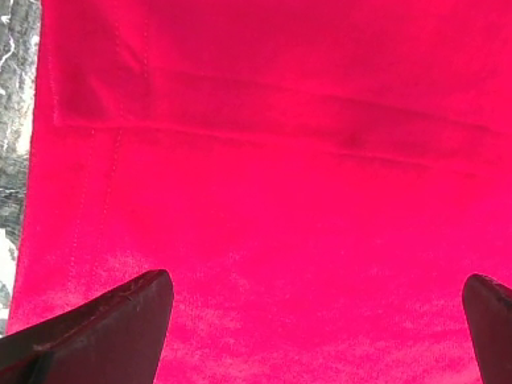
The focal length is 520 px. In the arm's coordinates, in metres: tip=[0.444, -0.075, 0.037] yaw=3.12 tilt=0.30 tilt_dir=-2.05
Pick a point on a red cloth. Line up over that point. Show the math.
Red cloth: at (326, 107)
Where the gripper would land: (308, 239)
Error right in the image ≈ 0.005 m
Error up in the image ≈ 0.045 m
Image right, in the arm's axes = (cos(yaw), sin(yaw)) = (cos(3.12), sin(3.12)) = (-1.000, 0.022)
Image up, in the arm's axes = (-sin(yaw), cos(yaw)) = (-0.022, -1.000)
Move = error right × image right + error up × image up = 0.005 × (-1.000, 0.022) + 0.045 × (-0.022, -1.000) = (-0.006, -0.045) m
New position = tip + move = (0.444, -0.075) + (-0.006, -0.045) = (0.438, -0.120) m
Length of the move = √((-0.006)² + (-0.045)²) = 0.045 m
Lined up before the move (within 0.02 m)? 0.045 ≥ 0.02, so no
